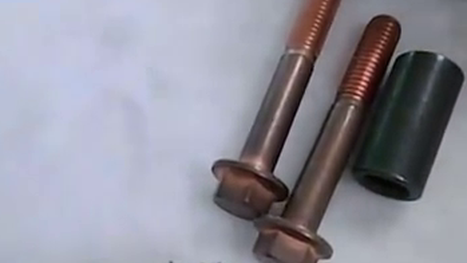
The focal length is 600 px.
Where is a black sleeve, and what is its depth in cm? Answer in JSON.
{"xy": [408, 126], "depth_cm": 14.5}
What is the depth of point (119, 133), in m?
0.176
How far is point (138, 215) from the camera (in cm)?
16.8
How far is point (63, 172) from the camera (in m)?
0.176
